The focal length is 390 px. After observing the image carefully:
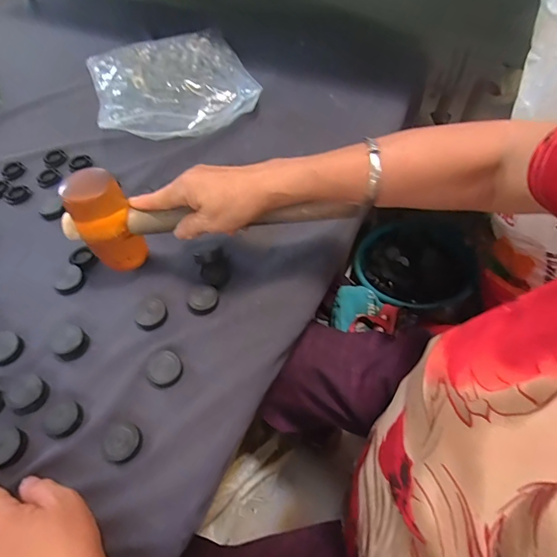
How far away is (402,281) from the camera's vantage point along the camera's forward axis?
2.785ft

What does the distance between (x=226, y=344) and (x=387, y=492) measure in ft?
0.641

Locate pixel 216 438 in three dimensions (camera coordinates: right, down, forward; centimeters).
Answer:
(-5.7, 14.8, 36.1)

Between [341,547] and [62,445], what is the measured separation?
29.1cm

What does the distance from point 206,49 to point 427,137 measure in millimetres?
519

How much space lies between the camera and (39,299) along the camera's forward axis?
0.434 meters

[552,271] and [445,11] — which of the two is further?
[445,11]

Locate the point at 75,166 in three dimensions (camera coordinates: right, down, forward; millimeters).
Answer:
(-290, -161, 558)

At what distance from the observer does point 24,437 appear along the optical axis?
1.170 ft

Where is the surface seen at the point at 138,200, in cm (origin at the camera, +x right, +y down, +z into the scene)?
(-14.1, -7.8, 39.2)

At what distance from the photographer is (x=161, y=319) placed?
41.6 cm

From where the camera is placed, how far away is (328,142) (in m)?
0.621

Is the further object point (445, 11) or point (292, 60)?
point (292, 60)

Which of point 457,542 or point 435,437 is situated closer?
point 457,542

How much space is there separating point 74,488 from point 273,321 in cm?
22.7

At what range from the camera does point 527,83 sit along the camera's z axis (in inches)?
16.78

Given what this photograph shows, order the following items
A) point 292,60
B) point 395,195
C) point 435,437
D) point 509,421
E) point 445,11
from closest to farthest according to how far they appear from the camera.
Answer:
point 509,421 → point 435,437 → point 395,195 → point 445,11 → point 292,60

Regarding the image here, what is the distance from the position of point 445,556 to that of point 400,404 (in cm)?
12.1

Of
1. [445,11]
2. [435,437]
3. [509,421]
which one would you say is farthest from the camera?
[445,11]

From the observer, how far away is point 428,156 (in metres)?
0.322

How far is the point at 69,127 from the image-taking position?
60.8 centimetres

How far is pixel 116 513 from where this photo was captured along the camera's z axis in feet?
1.038

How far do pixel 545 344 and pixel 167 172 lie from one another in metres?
0.482
